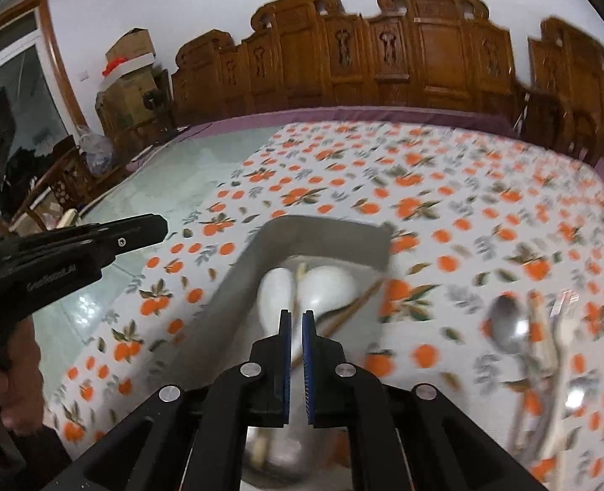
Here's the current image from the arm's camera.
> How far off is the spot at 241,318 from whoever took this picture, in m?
0.228 meters.
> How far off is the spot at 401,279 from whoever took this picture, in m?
0.232 meters.
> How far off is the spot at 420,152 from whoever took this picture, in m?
0.405 meters.
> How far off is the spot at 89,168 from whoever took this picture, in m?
1.258 meters.
